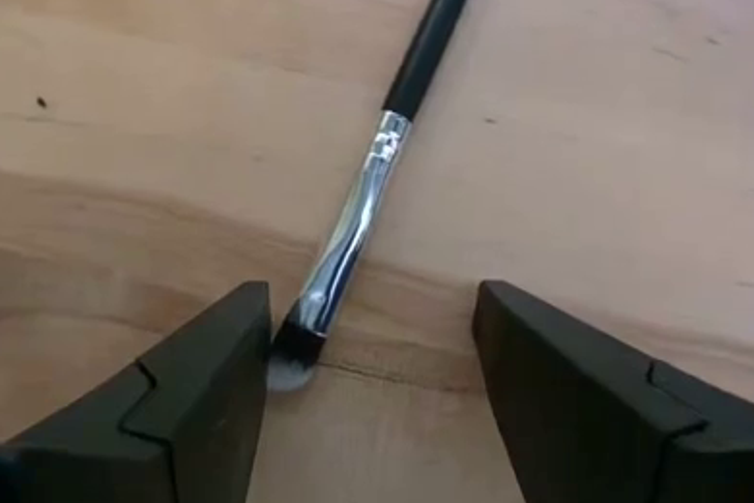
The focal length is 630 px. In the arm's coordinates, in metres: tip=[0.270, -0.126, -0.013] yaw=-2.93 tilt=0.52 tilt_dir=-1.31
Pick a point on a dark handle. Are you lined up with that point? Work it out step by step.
Dark handle: pixel (432, 39)
Going straight down, the gripper lands at: (389, 317)
Offset right in the image ≈ 0.009 m
Offset up in the image ≈ 0.051 m
Image right, in the arm's axes = (cos(yaw), sin(yaw)) = (cos(-2.93), sin(-2.93)) = (-0.978, -0.210)
Image up, in the arm's axes = (-sin(yaw), cos(yaw)) = (0.210, -0.978)
Move = offset right × image right + offset up × image up = 0.009 × (-0.978, -0.210) + 0.051 × (0.210, -0.978) = (0.002, -0.052) m
Goal = tip + move = (0.270, -0.126) + (0.002, -0.052) = (0.272, -0.178) m
Length of the move = √(0.002² + (-0.052)²) = 0.052 m
Lined up (within 0.02 m)? 0.052 ≥ 0.02, so no
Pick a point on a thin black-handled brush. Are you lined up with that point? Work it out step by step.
Thin black-handled brush: pixel (302, 335)
Going straight down, the gripper lands at: (389, 317)
Offset right in the image ≈ -0.015 m
Offset up in the image ≈ -0.003 m
Image right, in the arm's axes = (cos(yaw), sin(yaw)) = (cos(-2.93), sin(-2.93)) = (-0.978, -0.210)
Image up, in the arm's axes = (-sin(yaw), cos(yaw)) = (0.210, -0.978)
Move = offset right × image right + offset up × image up = -0.015 × (-0.978, -0.210) + (-0.003) × (0.210, -0.978) = (0.014, 0.006) m
Goal = tip + move = (0.270, -0.126) + (0.014, 0.006) = (0.284, -0.120) m
Length of the move = √(0.014² + 0.006²) = 0.015 m
Lined up (within 0.02 m)? 0.015 < 0.02, so yes
